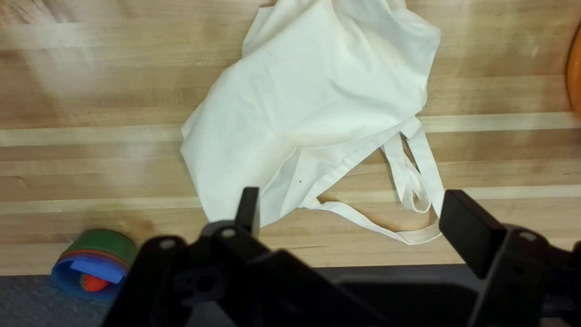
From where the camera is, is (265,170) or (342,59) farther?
(265,170)

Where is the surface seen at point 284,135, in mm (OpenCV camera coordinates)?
(-7, -30, 357)

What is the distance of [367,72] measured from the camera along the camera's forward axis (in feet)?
1.029

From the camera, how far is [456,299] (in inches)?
3.44

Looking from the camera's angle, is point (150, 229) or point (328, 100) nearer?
point (328, 100)

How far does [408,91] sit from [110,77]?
0.337 meters

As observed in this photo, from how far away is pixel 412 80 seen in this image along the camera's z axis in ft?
1.101

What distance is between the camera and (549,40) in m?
0.377

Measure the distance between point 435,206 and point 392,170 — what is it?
0.108m

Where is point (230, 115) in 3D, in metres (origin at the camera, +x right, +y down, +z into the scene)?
(-0.060, -0.048, 0.332)

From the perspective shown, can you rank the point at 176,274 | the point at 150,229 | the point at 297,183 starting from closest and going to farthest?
the point at 176,274 < the point at 297,183 < the point at 150,229

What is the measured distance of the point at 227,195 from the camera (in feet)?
1.164

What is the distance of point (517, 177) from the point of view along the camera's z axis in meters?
0.505

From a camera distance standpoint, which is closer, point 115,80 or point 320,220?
point 115,80

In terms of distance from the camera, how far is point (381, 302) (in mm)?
84

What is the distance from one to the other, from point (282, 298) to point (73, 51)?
0.408 metres

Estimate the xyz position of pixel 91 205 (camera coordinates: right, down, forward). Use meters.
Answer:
(-0.310, 0.064, 0.517)

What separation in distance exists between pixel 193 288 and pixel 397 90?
28.2cm

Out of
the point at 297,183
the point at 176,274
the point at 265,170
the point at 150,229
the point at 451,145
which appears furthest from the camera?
the point at 150,229

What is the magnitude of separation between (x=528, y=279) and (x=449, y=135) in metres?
0.401

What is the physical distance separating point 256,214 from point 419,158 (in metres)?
0.388

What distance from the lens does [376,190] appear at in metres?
0.510

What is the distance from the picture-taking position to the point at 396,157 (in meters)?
0.458
